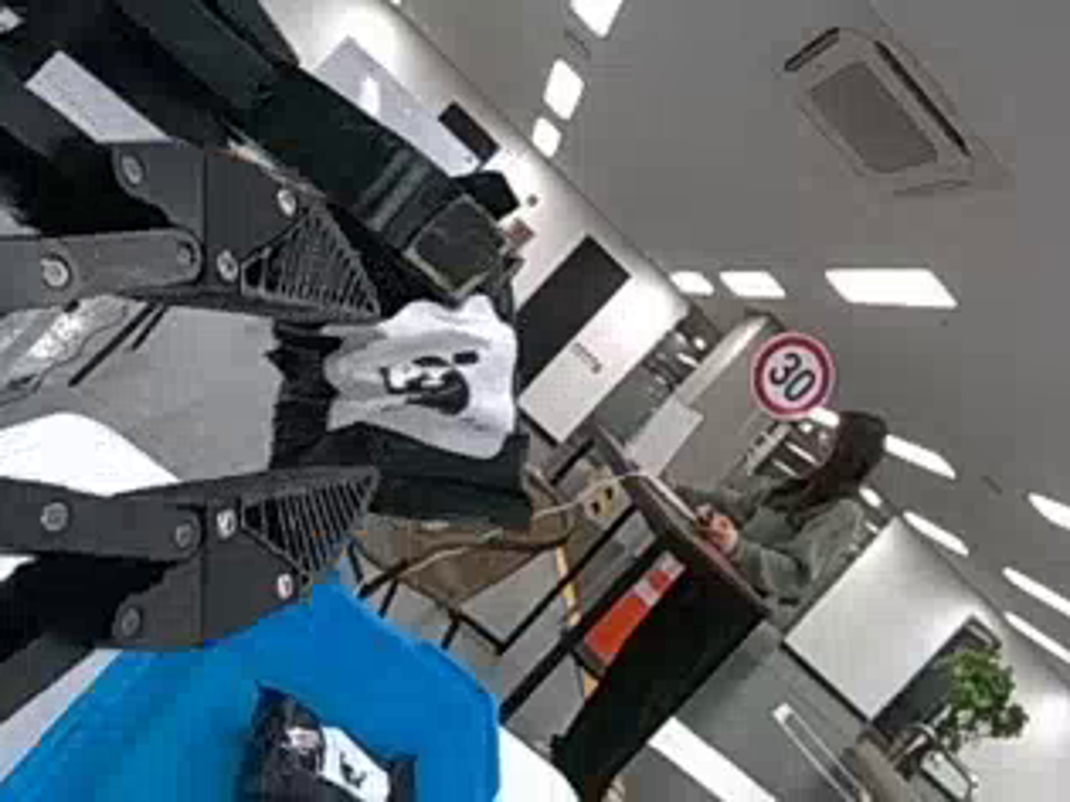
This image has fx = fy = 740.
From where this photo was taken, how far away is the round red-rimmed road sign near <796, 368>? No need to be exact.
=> 4.00 metres, roughly.
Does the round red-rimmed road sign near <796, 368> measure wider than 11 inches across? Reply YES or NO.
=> YES.
